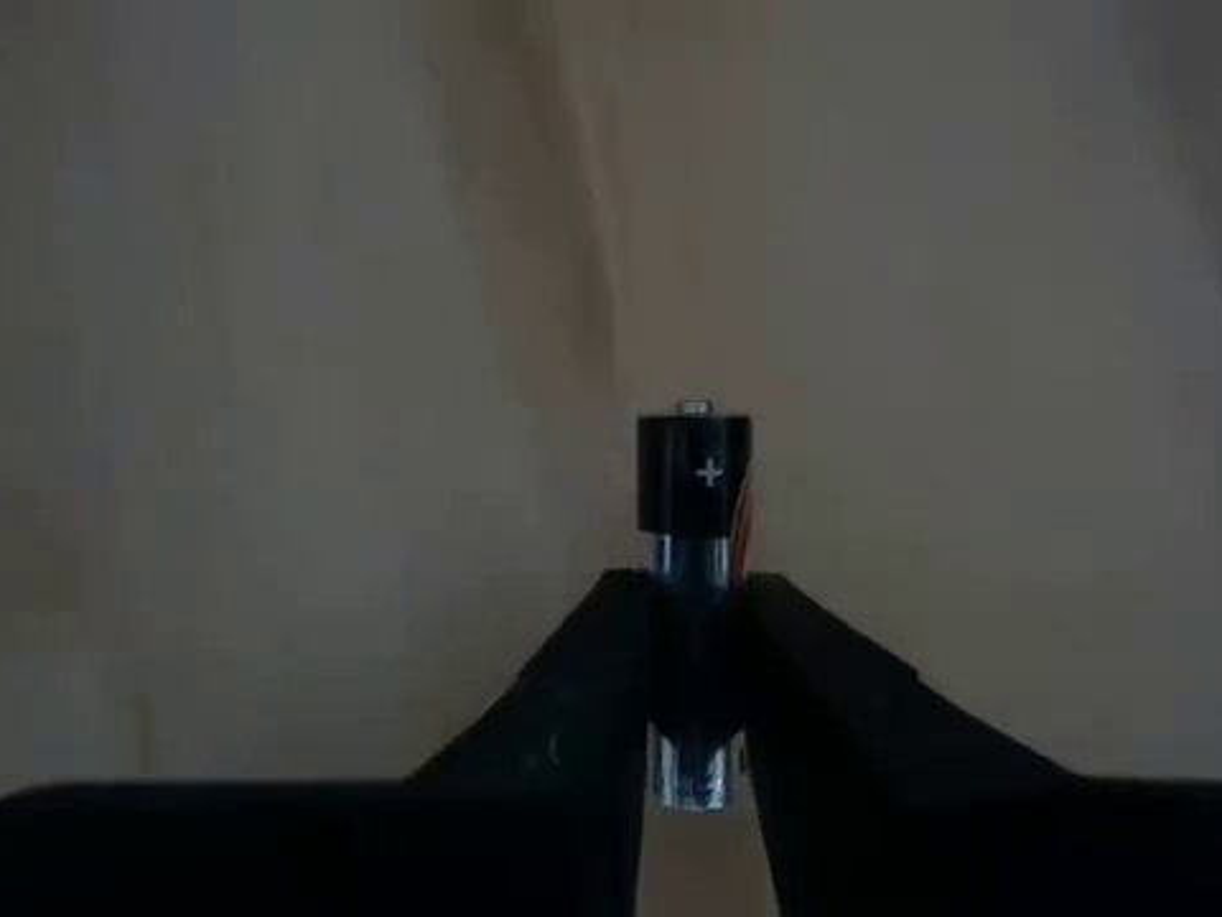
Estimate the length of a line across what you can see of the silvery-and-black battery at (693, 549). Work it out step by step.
True size ≈ 4.6 cm
Endpoints: (693, 403), (693, 811)
Size in pixels = 811 - 403 = 408 px
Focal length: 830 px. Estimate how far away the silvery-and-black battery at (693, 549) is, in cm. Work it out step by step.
Distance from the camera = focal length · true size / size in pixels = 830 · 4.6 / 408 = 9.4 cm
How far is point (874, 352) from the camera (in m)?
0.145
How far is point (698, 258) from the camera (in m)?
0.147
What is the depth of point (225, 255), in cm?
14.5
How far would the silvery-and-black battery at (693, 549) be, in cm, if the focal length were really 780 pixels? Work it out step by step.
Distance from the camera = focal length · true size / size in pixels = 780 · 4.6 / 408 = 8.8 cm
